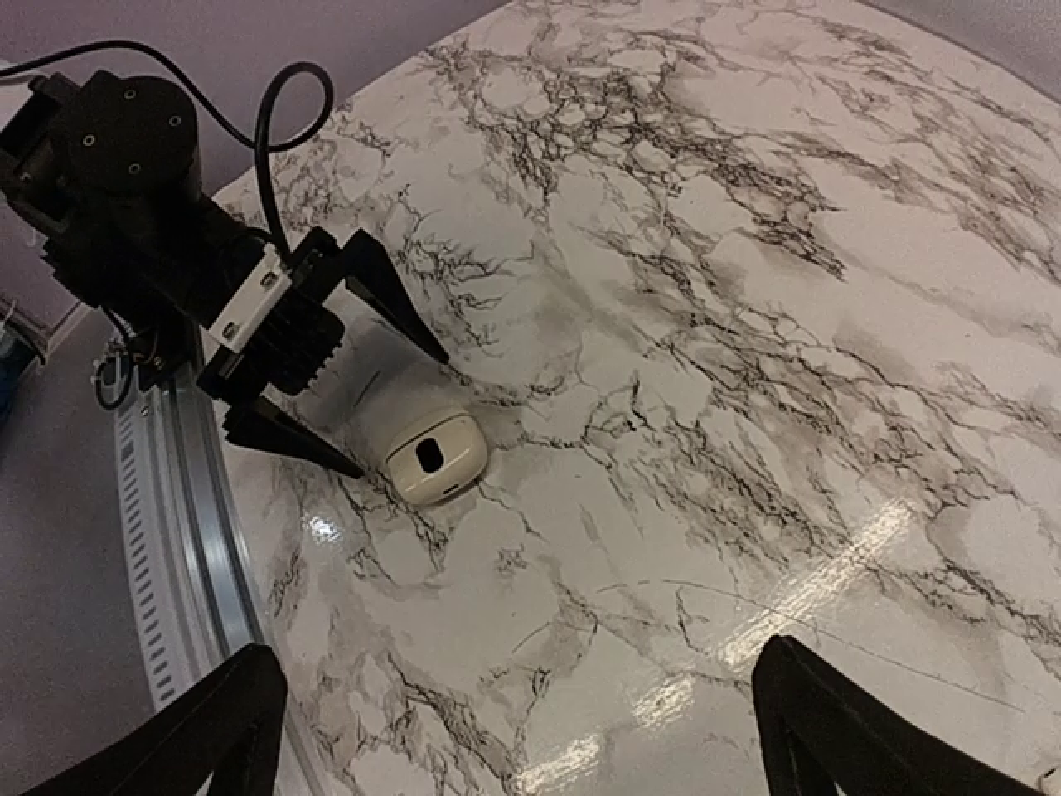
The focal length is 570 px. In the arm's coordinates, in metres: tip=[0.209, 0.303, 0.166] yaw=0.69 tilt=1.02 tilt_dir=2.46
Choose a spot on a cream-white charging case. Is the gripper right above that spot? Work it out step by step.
Cream-white charging case: at (436, 456)
Where the gripper would land: (633, 689)
Error right in the picture ~ -0.089 m
Error up in the picture ~ 0.117 m
Picture right, in the arm's axes = (cos(yaw), sin(yaw)) = (cos(0.69), sin(0.69)) = (0.771, 0.637)
Picture up, in the arm's axes = (-sin(yaw), cos(yaw)) = (-0.637, 0.771)
Move = error right * picture right + error up * picture up = -0.089 * (0.771, 0.637) + 0.117 * (-0.637, 0.771) = (-0.143, 0.034) m
Goal = tip + move = (0.209, 0.303) + (-0.143, 0.034) = (0.066, 0.337) m
Length of the move = sqrt((-0.143)**2 + 0.034**2) = 0.147 m
Lined up (within 0.02 m)? 0.147 >= 0.02, so no
